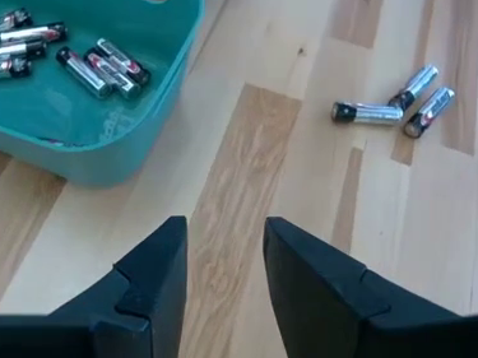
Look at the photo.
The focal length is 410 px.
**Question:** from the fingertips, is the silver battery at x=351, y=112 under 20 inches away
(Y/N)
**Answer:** Y

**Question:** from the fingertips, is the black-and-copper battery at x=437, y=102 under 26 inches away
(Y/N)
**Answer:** Y

